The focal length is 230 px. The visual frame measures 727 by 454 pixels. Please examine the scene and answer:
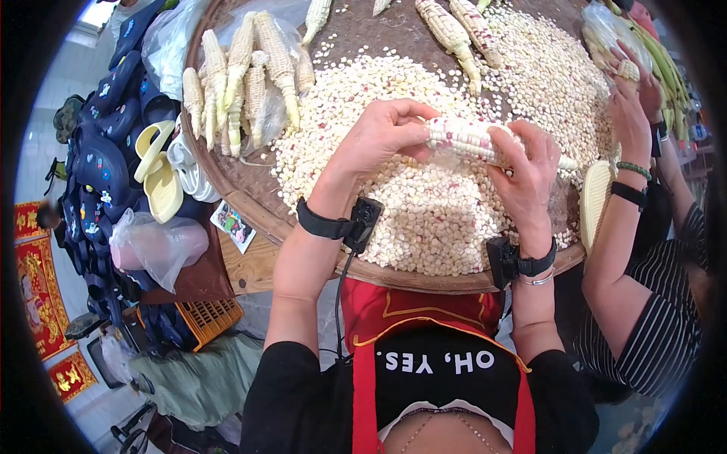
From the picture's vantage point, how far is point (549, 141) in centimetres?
17.4

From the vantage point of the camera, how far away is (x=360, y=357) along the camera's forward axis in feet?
0.74

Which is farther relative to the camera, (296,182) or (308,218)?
(296,182)

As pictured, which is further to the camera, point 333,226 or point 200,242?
point 200,242

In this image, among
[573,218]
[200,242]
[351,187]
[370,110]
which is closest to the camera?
[370,110]

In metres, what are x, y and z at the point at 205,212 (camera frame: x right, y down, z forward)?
(-0.400, -0.026, 0.462)

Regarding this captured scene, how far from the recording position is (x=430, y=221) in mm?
319

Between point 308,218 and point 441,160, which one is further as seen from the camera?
point 441,160

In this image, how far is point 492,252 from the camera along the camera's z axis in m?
0.28

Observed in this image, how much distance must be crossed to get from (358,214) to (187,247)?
1.157ft

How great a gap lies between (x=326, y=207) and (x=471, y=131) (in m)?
0.17

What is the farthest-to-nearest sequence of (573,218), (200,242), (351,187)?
(200,242), (573,218), (351,187)

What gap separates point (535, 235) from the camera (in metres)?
0.22

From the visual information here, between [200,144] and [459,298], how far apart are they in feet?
1.89

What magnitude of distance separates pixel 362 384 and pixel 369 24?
1.828 feet

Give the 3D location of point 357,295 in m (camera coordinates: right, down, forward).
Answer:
(-0.023, 0.142, 0.443)

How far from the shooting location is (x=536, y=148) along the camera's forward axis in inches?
6.94

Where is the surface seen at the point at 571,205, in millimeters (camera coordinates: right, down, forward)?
(368, -33, 300)

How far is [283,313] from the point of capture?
0.25 m

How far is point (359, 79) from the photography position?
0.32 metres

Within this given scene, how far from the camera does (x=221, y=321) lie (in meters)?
0.93

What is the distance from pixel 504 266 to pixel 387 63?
0.36 metres

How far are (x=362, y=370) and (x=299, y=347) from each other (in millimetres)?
71
